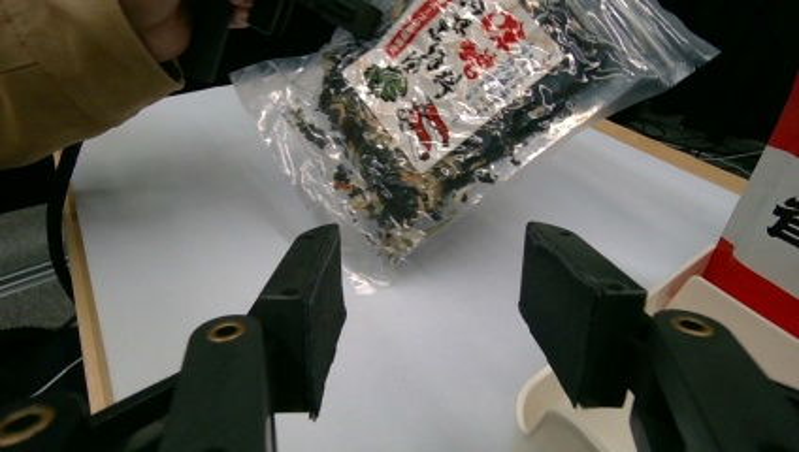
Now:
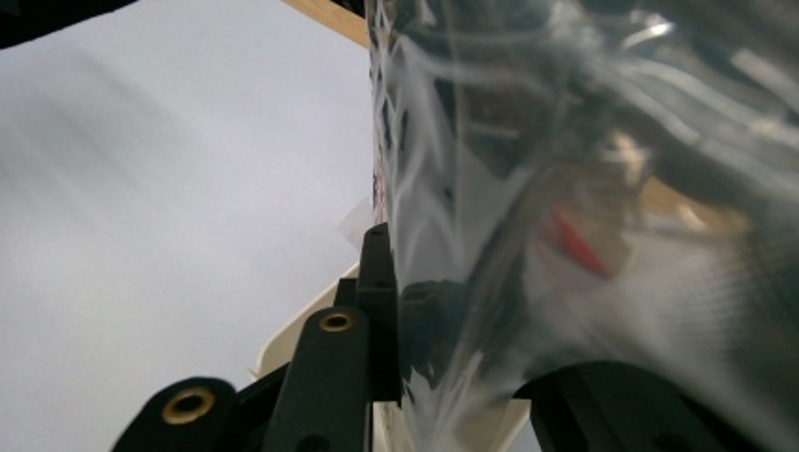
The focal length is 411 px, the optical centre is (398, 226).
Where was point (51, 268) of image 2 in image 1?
[228, 264]
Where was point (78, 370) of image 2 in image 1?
hidden
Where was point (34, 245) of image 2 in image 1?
[215, 239]
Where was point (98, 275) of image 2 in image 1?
hidden
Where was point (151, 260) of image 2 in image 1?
hidden
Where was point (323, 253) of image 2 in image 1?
hidden
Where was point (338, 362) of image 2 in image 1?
on the gripper
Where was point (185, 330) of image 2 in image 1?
[369, 361]
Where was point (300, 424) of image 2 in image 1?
on the gripper
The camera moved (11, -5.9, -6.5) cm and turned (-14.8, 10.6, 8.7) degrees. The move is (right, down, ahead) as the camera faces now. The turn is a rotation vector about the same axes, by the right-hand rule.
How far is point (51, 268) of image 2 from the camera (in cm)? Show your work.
In image 1: (228, 264)
Lens distortion: small
Without the rotation = (228, 264) rotated by (14.8, -10.6, -8.7) degrees = (130, 190)
Shift in x = 130 − 51 = 79 px
Pixels from centre = 130 − 398 = -268 px
Depth = (focal length × move right − pixels from centre × move ahead) ÷ shift = (411 × 11 − (-268) × (-6.5)) ÷ 79 = (4521 − 1742) ÷ 79 = 2779 ÷ 79 = 35.2 cm
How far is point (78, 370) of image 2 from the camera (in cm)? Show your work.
In image 1: hidden, so can't triangulate
Estimated depth ≈ 29.9 cm
